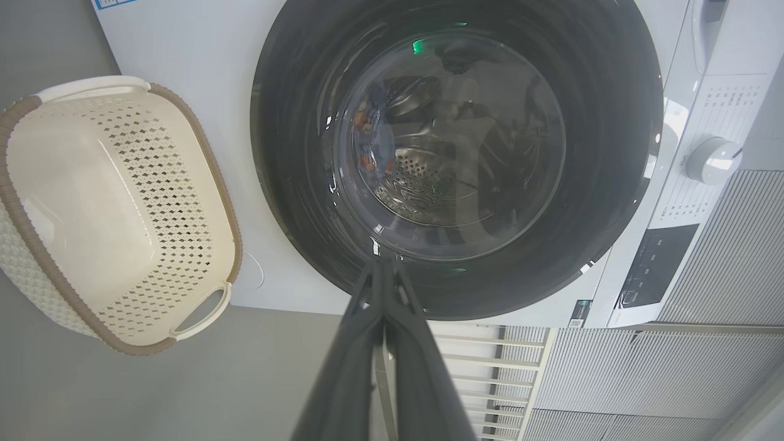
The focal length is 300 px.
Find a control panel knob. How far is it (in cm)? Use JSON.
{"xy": [710, 161], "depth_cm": 31.5}
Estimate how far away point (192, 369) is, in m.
0.512
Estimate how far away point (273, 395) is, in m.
0.745
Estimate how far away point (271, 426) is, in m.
0.726
